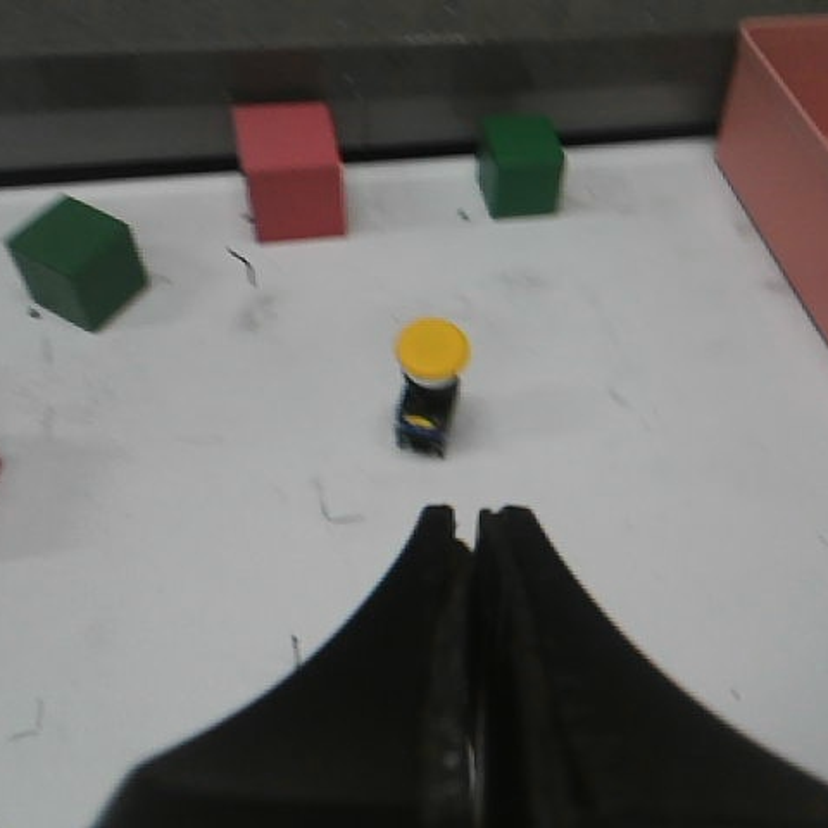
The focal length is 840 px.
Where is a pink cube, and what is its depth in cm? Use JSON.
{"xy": [287, 145], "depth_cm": 52.4}
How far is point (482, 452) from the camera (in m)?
0.478
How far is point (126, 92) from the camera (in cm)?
52.9
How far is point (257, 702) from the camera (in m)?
0.070
